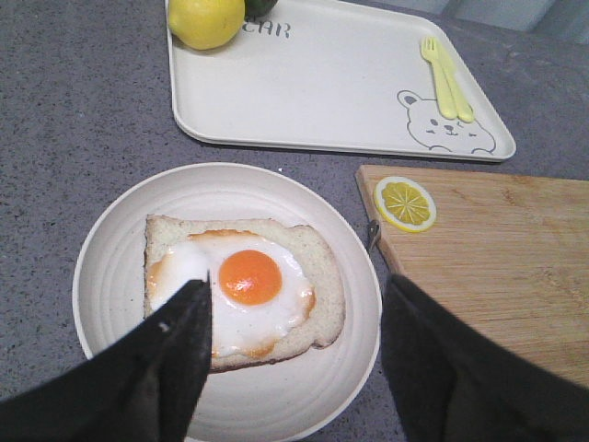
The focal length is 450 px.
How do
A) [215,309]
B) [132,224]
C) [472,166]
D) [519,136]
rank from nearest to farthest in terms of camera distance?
[215,309] → [132,224] → [472,166] → [519,136]

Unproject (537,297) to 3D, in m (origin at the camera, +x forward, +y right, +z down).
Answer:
(0.374, 0.198, 0.080)

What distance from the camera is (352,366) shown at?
11.77 inches

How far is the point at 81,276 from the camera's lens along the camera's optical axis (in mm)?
263

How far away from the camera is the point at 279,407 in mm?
276

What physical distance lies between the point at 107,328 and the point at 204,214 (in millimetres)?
107

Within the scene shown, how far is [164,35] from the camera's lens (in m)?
0.459

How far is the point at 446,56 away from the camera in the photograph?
1.956 ft

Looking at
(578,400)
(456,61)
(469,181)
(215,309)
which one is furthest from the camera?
(456,61)

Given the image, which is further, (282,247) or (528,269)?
(528,269)

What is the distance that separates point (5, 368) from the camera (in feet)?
0.808

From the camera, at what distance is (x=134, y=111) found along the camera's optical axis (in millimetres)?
386

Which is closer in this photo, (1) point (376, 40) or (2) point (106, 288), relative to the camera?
(2) point (106, 288)

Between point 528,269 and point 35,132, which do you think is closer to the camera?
point 35,132

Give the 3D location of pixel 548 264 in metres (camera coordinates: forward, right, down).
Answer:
(0.401, 0.224, 0.057)

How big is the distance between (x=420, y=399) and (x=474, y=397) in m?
0.021

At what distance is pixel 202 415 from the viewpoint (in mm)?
262

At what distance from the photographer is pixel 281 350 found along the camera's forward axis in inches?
11.12

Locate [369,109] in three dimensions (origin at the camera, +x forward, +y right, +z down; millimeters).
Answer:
(484, 80, -98)

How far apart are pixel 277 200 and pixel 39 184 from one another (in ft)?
0.559

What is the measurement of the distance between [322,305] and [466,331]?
229 mm

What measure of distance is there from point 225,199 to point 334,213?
86 millimetres

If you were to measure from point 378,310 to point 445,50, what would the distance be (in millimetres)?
428
